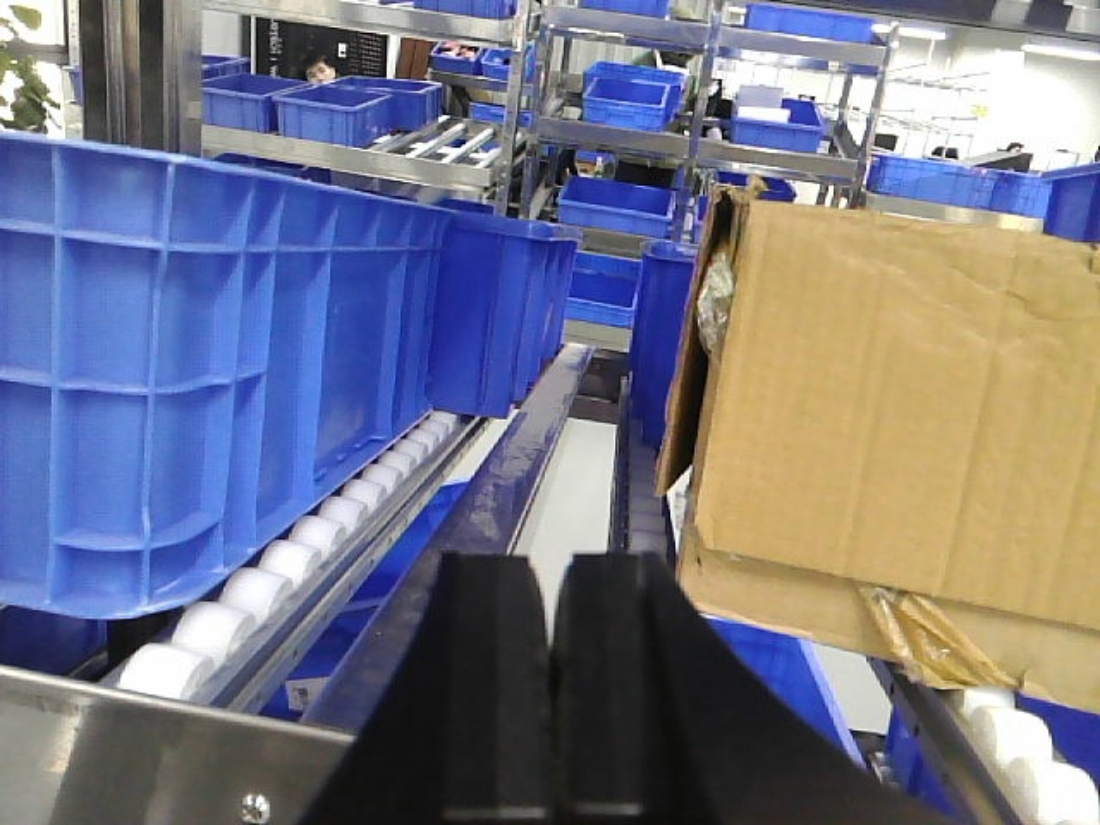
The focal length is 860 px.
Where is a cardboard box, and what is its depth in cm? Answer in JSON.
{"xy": [892, 432], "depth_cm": 36.6}
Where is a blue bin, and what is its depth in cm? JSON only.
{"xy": [207, 344], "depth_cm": 32.0}
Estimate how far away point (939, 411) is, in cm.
36.1
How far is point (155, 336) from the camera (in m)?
0.293
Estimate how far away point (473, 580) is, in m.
0.101
